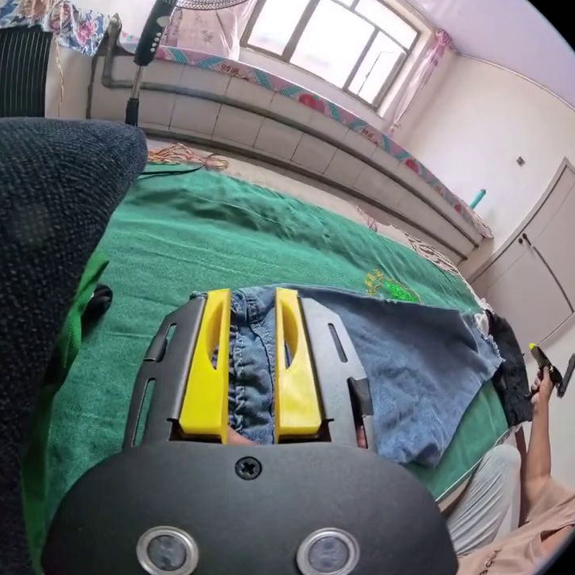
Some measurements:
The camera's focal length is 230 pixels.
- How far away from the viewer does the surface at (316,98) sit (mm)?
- I'd say 1224 mm.
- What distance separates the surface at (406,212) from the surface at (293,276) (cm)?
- roughly 216.5 cm
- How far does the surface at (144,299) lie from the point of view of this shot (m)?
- Its depth is about 0.340 m.
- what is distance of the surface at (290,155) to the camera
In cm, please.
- It's about 152.9 cm away.
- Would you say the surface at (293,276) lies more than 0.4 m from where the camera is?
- yes
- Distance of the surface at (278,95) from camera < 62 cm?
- no
